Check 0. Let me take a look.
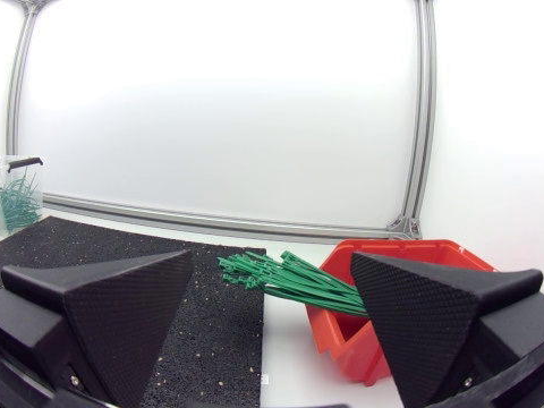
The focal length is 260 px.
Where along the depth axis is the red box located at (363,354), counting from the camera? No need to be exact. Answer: 20cm
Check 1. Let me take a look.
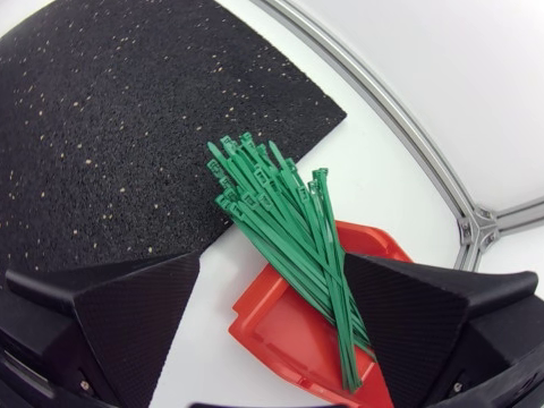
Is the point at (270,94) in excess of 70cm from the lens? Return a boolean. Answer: False
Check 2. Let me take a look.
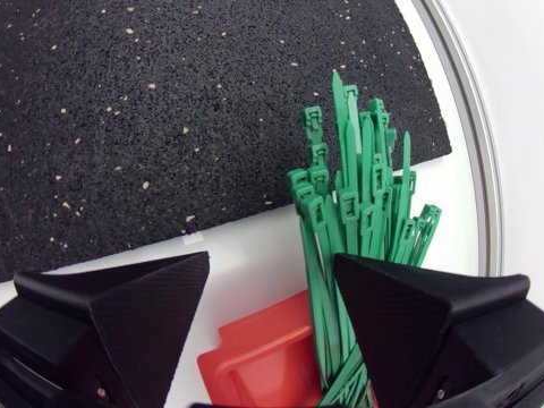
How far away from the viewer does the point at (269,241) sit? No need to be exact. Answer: 20cm
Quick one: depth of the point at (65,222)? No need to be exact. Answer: 14cm
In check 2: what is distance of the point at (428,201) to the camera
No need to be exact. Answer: 26cm
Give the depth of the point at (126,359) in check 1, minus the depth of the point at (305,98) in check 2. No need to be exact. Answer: -14cm
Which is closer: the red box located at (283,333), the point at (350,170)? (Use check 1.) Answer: The red box located at (283,333)
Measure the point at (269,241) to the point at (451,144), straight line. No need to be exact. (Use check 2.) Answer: 29cm
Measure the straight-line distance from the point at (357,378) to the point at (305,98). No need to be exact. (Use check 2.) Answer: 24cm
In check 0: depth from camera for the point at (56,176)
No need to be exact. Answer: 61cm
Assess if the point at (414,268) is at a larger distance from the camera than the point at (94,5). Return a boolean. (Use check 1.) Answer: False
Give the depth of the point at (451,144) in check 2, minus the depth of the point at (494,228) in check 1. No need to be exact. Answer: -8cm
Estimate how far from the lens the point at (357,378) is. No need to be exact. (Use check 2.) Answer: 17cm
